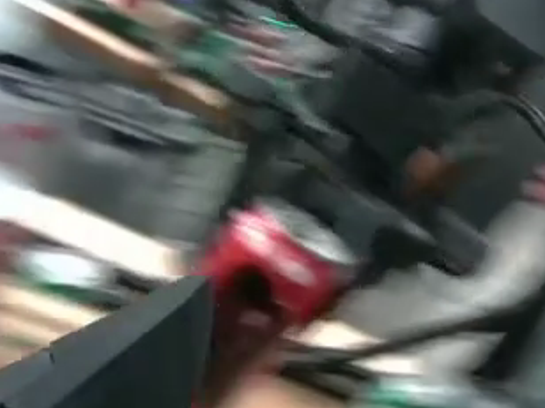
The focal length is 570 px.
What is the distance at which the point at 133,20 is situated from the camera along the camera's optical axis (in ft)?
5.935

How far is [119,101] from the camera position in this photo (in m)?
2.687

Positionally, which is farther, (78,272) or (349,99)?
(78,272)

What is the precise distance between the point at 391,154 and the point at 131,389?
239 mm

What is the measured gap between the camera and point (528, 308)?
2.371ft

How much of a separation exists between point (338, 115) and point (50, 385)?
244 millimetres

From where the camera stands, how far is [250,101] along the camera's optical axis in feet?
1.028

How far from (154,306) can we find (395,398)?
603 millimetres

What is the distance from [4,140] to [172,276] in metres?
0.503

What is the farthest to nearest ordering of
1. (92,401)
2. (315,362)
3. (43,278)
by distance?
(315,362)
(43,278)
(92,401)

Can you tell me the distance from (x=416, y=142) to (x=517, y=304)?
1.740ft

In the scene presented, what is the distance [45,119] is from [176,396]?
27.1 cm

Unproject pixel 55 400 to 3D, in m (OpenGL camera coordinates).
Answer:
(-0.023, -0.021, -0.066)

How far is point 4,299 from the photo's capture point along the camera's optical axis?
0.418m

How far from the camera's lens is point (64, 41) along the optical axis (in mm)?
1636

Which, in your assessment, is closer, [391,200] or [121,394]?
[121,394]

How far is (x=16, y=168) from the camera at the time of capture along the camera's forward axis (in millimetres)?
346

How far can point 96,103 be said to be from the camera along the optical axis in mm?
2676

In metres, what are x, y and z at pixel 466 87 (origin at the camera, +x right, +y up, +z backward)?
(0.102, 0.062, -0.290)

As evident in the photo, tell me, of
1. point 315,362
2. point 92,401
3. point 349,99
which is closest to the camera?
point 92,401

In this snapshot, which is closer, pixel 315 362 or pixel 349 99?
pixel 349 99

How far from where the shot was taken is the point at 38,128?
0.334 metres

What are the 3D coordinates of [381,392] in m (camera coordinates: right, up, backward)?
(0.127, -0.220, -0.655)
